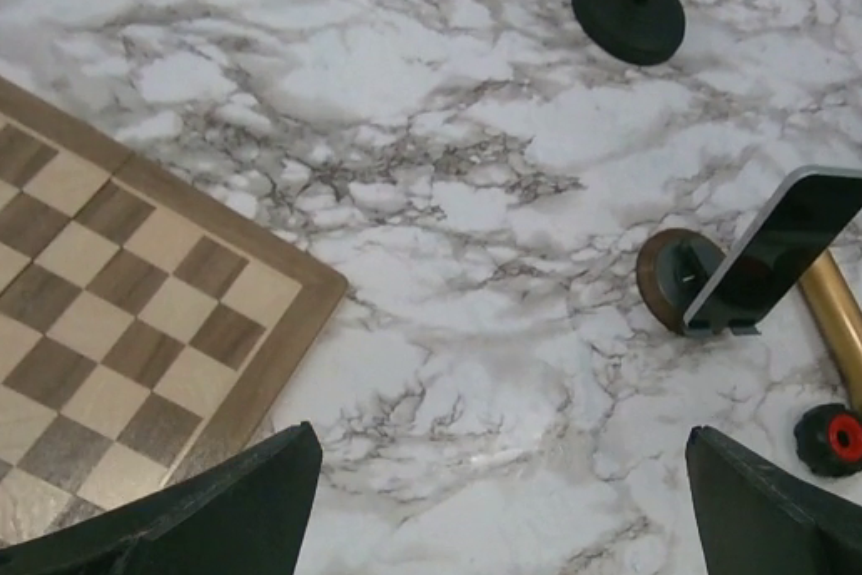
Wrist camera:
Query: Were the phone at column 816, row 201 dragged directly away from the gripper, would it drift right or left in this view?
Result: right
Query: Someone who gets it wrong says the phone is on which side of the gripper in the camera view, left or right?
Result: left
